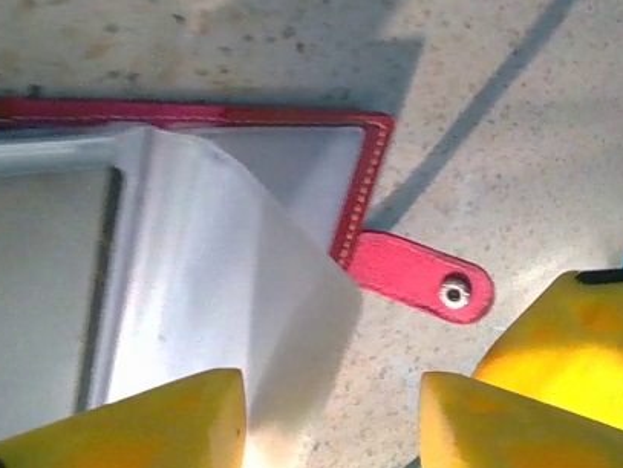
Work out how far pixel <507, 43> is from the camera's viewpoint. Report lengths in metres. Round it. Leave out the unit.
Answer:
0.20
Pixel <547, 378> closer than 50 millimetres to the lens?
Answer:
no
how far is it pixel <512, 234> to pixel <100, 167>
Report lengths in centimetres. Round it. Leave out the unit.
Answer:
24
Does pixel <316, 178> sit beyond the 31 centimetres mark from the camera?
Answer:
no
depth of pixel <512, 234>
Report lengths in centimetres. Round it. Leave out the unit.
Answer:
30
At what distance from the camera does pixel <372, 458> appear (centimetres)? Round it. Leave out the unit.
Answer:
31
